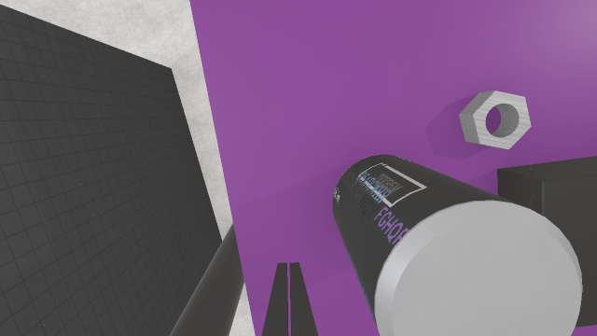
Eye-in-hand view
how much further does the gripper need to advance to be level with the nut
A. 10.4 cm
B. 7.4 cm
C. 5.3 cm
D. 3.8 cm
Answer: A
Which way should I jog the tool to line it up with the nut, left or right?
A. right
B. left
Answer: A
